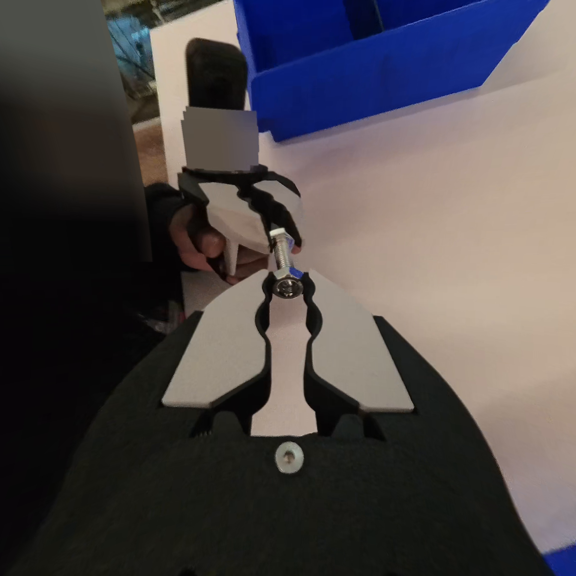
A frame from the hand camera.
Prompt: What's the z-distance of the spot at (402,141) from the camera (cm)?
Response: 30.1 cm

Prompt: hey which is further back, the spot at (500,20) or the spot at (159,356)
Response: The spot at (500,20)

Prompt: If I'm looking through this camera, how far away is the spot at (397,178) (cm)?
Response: 29.5 cm

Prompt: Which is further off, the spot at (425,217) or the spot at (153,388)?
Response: The spot at (425,217)

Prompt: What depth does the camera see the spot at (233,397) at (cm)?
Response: 6.6 cm

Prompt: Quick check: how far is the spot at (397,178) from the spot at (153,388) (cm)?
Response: 32.8 cm

